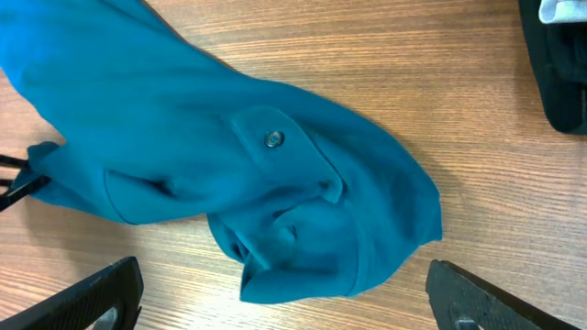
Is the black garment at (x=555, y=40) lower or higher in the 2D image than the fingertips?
higher
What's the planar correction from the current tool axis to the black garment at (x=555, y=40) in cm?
18.8 cm right, 6.4 cm up
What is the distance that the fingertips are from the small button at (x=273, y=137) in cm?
9.8 cm
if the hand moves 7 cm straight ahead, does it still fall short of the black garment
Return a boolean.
true
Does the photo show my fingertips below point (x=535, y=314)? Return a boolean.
false
